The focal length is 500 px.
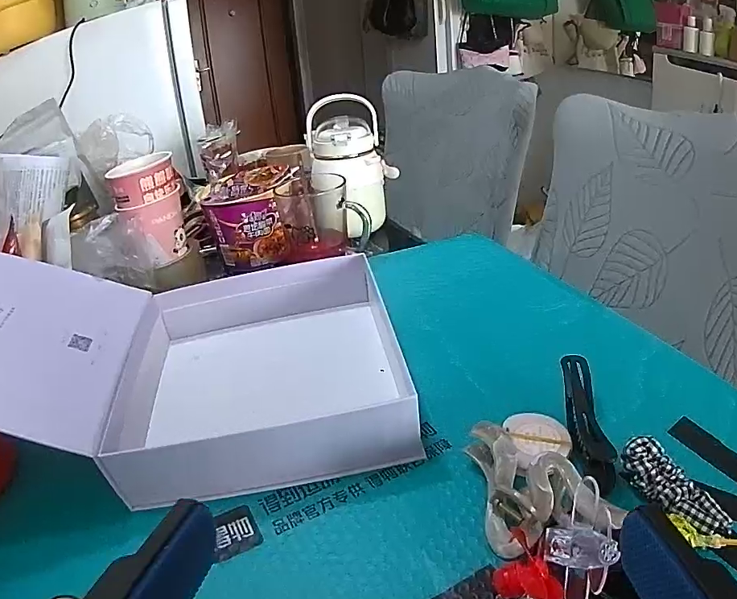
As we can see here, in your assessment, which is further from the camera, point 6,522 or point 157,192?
point 157,192

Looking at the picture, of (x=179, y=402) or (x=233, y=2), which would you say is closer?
(x=179, y=402)

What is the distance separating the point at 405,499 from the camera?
302 mm

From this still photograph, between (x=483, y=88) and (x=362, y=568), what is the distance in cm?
84.9

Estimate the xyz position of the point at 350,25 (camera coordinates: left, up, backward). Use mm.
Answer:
(153, 1804, -2890)

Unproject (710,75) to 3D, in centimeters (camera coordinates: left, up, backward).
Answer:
(-107.0, 77.4, -119.9)

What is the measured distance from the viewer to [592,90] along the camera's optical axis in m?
2.04

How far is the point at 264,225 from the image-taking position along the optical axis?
616 mm

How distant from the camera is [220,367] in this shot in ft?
1.46

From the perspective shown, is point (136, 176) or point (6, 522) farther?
point (136, 176)

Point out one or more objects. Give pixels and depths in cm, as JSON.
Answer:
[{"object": "round beige compact", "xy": [533, 431], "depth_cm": 32.3}, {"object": "checked scrunchie", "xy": [673, 484], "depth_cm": 25.3}, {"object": "cream kettle", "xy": [343, 154], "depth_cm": 62.9}, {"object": "open white box", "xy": [271, 371], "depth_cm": 43.2}, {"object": "black hair clip", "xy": [585, 411], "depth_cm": 32.3}]

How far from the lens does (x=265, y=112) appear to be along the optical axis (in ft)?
12.56

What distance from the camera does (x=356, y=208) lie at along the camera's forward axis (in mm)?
557

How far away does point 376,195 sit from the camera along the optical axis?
672 mm

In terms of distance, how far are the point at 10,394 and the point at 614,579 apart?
1.358 feet

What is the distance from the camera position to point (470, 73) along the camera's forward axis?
92.0 centimetres

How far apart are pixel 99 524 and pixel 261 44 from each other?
401.6cm

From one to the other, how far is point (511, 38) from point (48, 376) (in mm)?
2071
